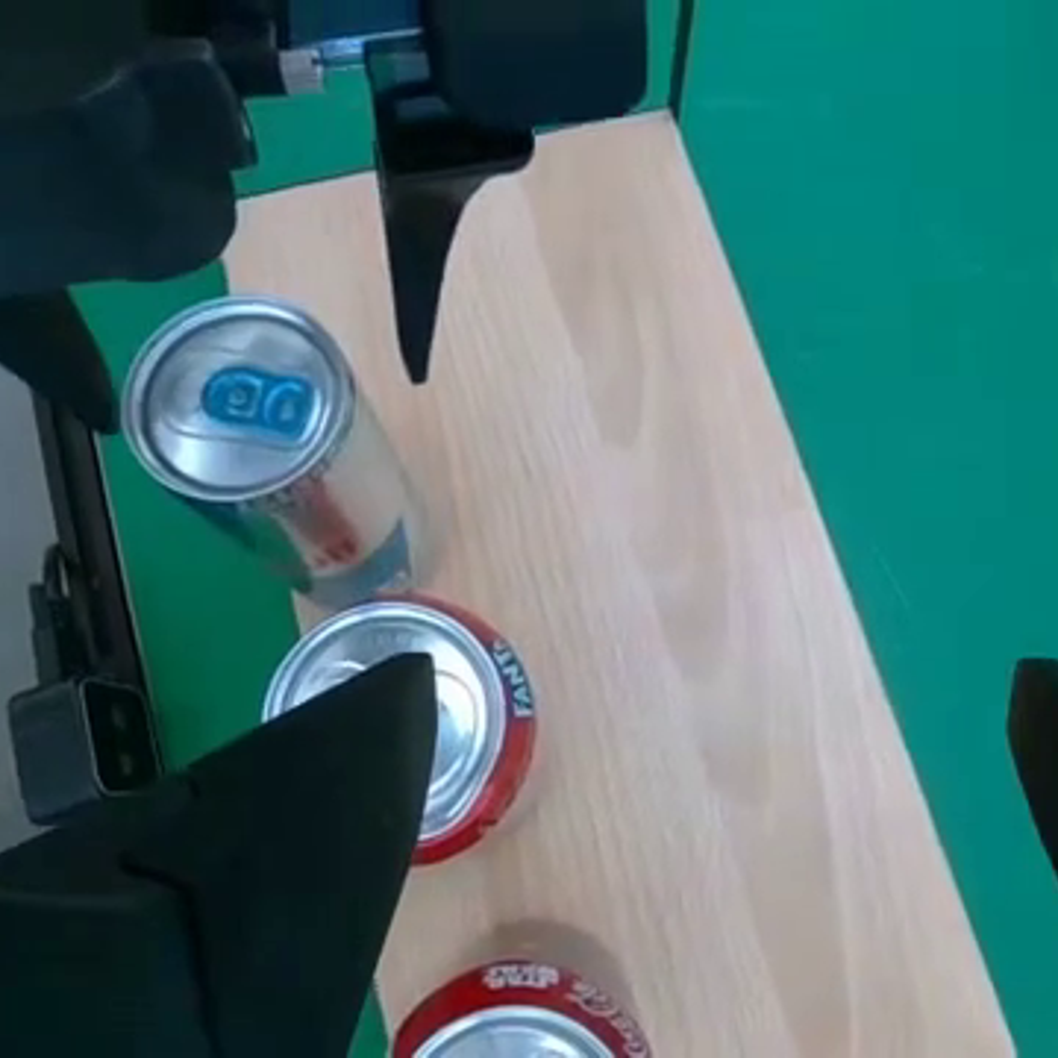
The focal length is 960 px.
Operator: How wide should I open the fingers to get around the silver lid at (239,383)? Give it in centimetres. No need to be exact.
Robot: 5 centimetres
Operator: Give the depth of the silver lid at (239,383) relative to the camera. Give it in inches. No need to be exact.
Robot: 9 inches
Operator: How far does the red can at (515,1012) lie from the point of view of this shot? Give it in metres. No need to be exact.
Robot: 0.21 metres
